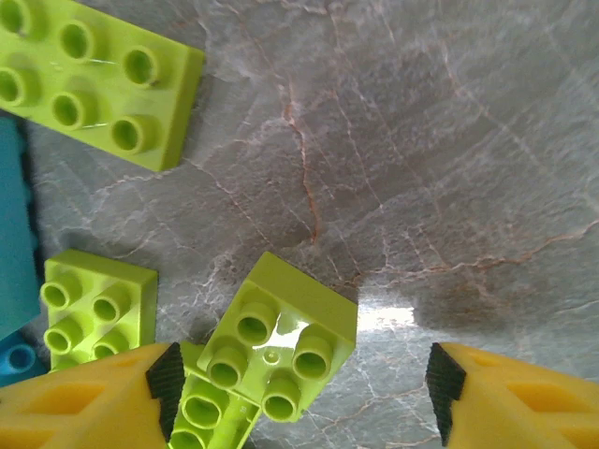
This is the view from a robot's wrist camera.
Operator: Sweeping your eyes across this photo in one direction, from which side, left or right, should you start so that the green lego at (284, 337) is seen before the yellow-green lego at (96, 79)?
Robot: right
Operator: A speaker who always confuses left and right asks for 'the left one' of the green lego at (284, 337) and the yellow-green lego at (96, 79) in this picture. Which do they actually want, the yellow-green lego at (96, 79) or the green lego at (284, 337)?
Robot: the green lego
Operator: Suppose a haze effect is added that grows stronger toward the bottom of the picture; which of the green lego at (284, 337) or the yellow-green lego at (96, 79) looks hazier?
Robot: the green lego
